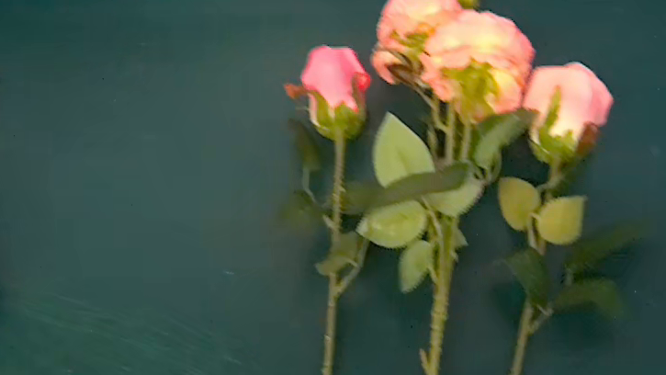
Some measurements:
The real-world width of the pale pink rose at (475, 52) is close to 0.072 m.
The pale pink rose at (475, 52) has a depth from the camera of 0.412 m.
